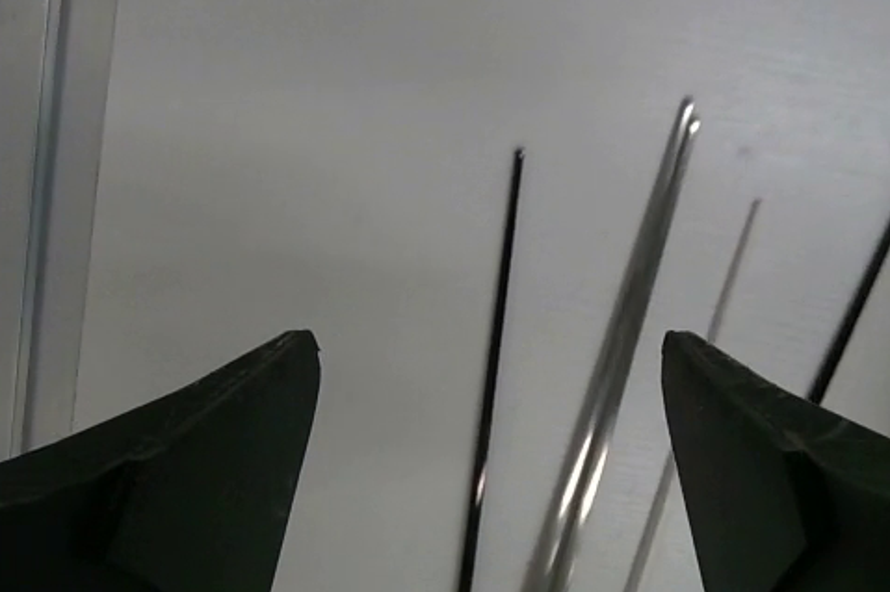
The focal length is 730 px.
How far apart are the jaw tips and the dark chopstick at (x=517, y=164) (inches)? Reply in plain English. 5.8 inches.
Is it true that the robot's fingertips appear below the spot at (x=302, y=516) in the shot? No.
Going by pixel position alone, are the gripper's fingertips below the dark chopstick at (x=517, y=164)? Yes.
